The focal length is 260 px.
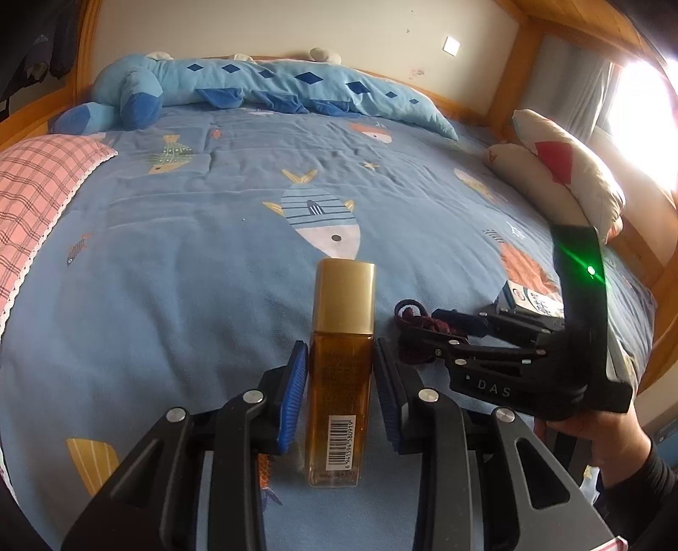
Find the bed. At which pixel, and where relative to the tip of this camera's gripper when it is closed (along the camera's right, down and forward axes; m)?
(170, 263), offset (-0.157, -0.053, 0.072)

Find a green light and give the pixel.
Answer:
(590,269)

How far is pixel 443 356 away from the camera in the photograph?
162 mm

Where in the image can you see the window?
(640, 106)

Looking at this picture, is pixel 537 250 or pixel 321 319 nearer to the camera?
pixel 321 319

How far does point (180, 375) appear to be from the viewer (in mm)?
142

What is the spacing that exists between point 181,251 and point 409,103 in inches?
37.74

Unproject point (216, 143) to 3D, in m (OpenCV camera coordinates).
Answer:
(-0.255, -0.287, 0.436)

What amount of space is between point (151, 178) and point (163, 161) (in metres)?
0.077

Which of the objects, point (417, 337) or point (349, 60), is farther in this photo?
point (349, 60)

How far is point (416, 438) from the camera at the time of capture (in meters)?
0.064

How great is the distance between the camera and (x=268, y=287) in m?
0.212

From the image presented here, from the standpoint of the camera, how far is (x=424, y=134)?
0.842 m

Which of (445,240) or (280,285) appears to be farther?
(445,240)

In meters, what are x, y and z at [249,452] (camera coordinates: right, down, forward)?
(-0.024, 0.045, 0.055)

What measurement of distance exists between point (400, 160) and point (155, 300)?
559 millimetres

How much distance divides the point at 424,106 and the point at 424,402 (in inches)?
42.73

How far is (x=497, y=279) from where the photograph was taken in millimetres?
304

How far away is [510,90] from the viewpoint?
928 millimetres

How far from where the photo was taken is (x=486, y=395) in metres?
0.119
